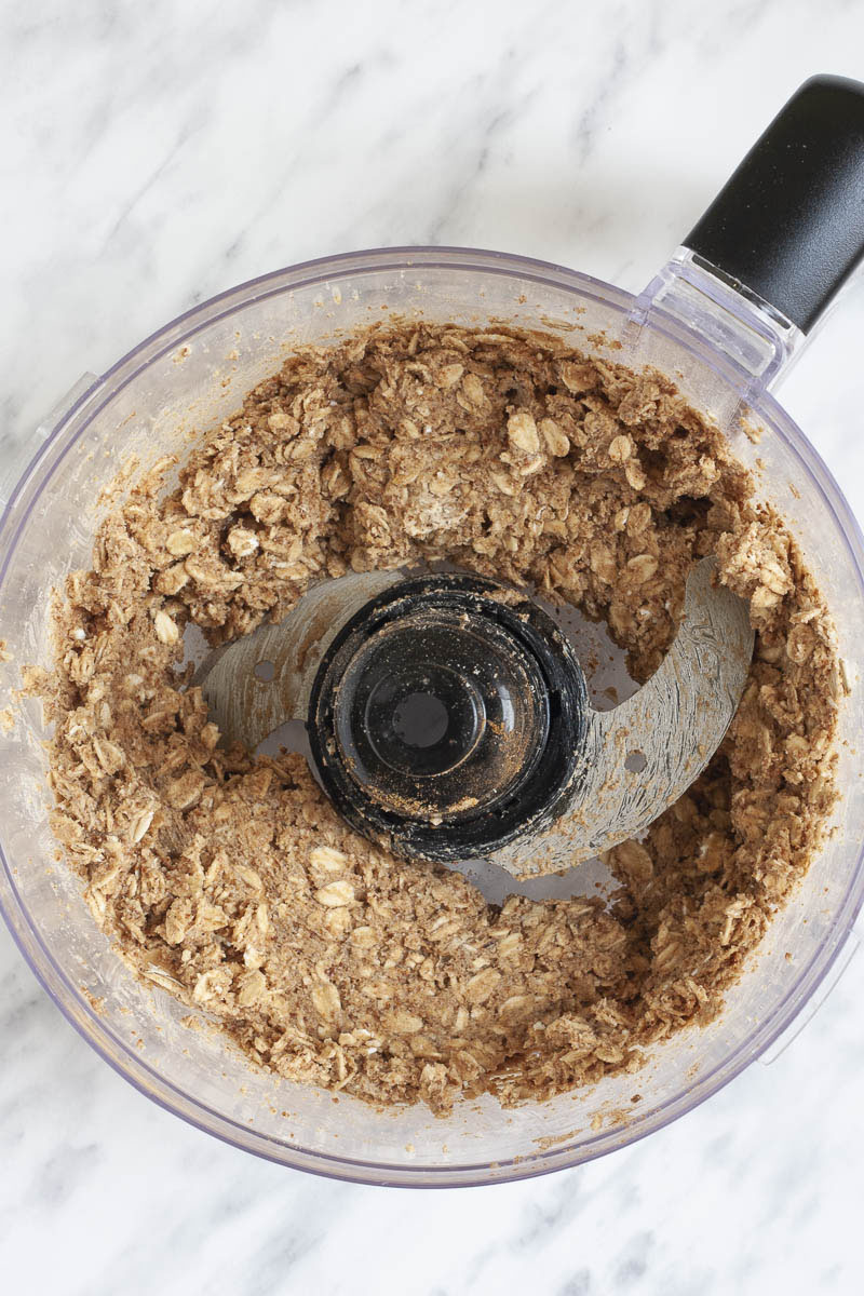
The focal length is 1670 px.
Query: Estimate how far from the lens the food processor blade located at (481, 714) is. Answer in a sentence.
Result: From the lens, the food processor blade located at (481, 714) is about 40 centimetres away.
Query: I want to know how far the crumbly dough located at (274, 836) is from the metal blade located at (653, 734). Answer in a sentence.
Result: Taking depth into account, the crumbly dough located at (274, 836) and the metal blade located at (653, 734) are 10 centimetres apart.
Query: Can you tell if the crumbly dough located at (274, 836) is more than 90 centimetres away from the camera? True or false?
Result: False.
